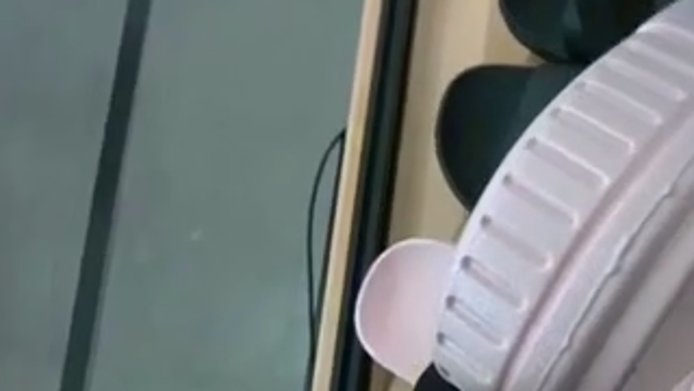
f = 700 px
Input: Okay, point (x=291, y=79) versus point (x=547, y=101): which one's closer to the camera?
Output: Point (x=547, y=101)
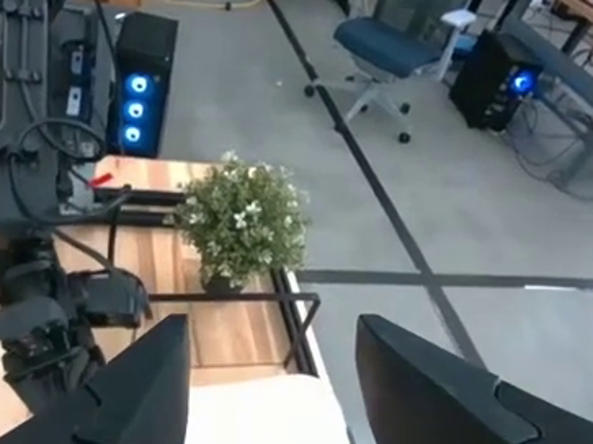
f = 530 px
Input: Okay, point (x=100, y=242) versus point (x=574, y=261): which one's closer to the camera?
Output: Point (x=100, y=242)
